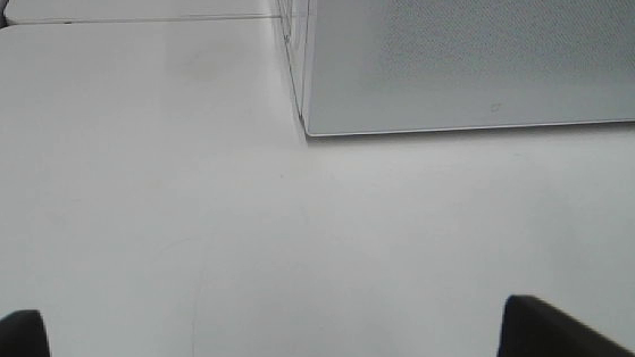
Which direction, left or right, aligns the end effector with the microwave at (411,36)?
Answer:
right
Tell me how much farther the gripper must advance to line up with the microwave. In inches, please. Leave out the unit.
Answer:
14.9
